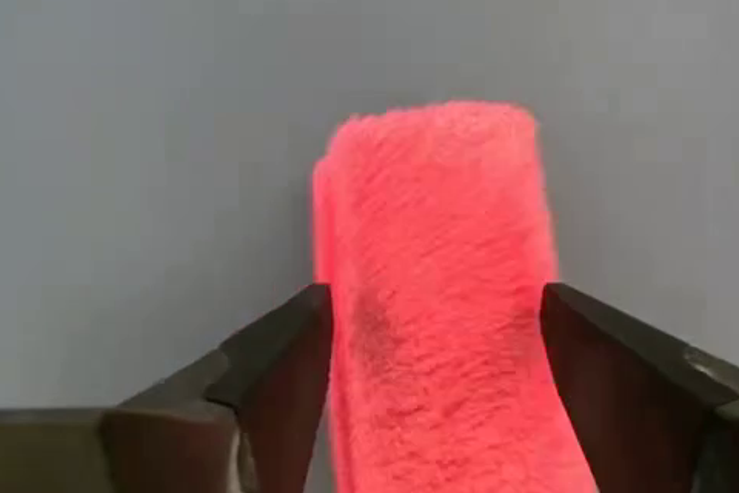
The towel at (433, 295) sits 0.3 in from the gripper's fingertips.
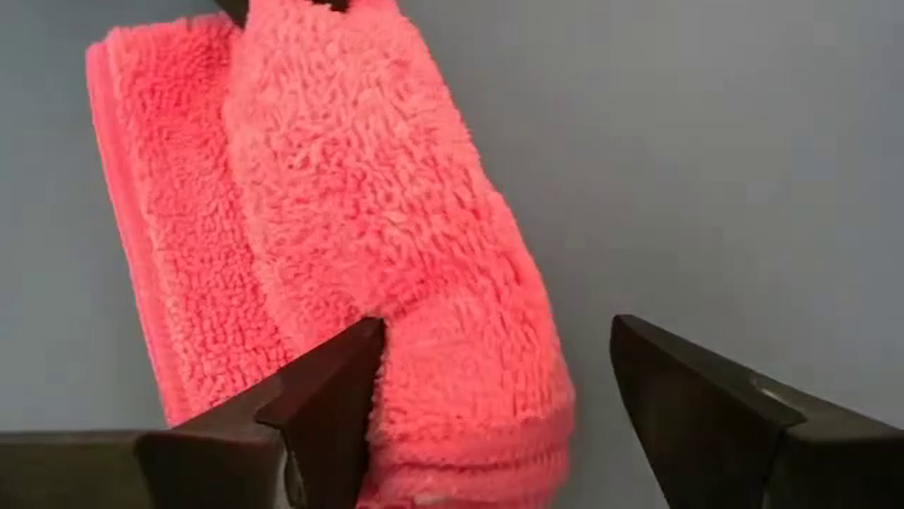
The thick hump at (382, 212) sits 1.6 in from the gripper's fingertips.
